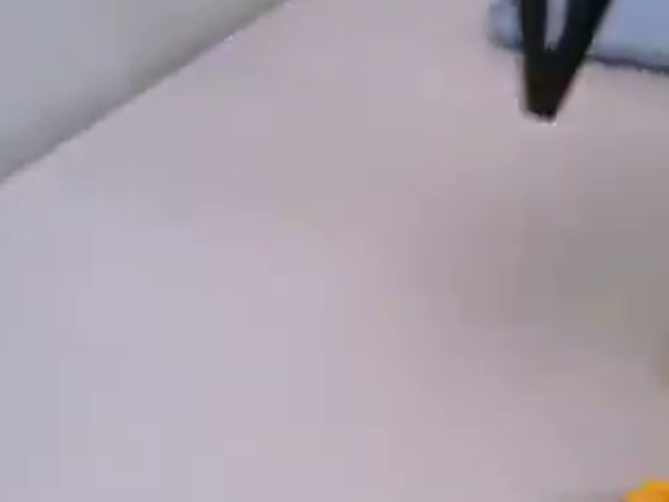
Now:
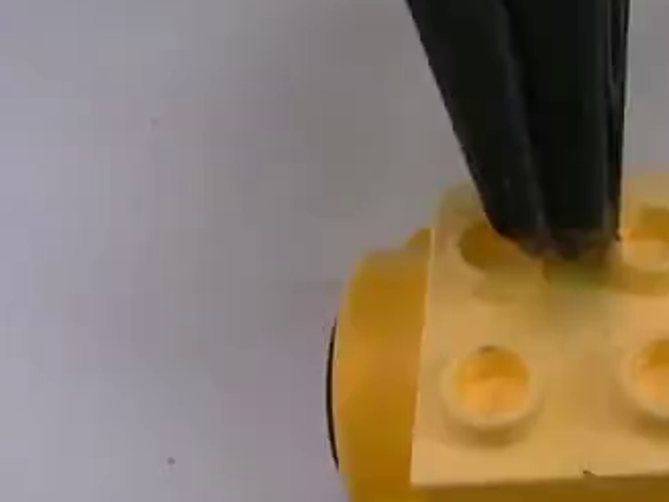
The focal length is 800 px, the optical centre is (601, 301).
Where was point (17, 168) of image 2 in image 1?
[571, 390]
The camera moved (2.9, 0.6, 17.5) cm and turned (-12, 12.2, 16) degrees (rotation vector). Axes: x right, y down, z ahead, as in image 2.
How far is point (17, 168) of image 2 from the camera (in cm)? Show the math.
In image 1: (571, 390)
Lens distortion: too large to triangulate
Estimated depth: about 14.8 cm
